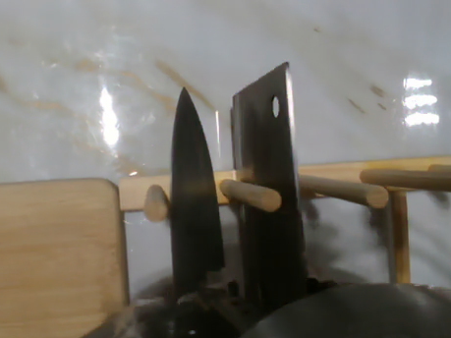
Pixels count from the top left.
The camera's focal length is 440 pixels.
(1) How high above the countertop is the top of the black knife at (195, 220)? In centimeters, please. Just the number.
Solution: 4.0
